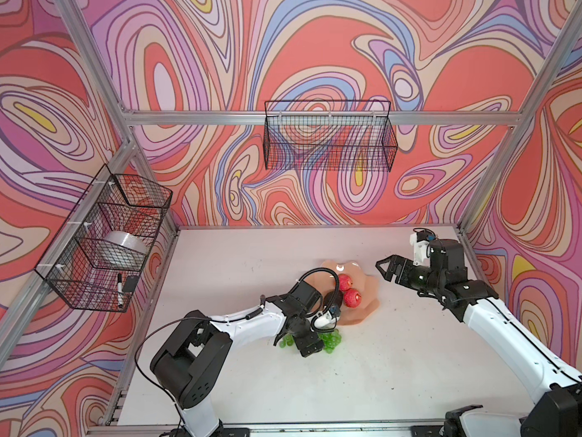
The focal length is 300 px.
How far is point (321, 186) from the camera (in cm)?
114.4
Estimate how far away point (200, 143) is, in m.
1.001
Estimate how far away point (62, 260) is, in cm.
65.0
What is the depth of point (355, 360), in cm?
89.4
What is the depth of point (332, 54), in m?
0.825
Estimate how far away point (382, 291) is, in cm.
105.4
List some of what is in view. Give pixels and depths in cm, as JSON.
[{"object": "silver tape roll", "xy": [136, 245], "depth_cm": 74.5}]
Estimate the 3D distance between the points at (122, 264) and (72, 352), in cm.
23.7
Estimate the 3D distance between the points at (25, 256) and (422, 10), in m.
1.059
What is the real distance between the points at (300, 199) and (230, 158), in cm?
29.9
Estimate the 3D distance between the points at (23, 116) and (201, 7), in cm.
47.1
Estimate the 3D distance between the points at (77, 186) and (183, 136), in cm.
36.0
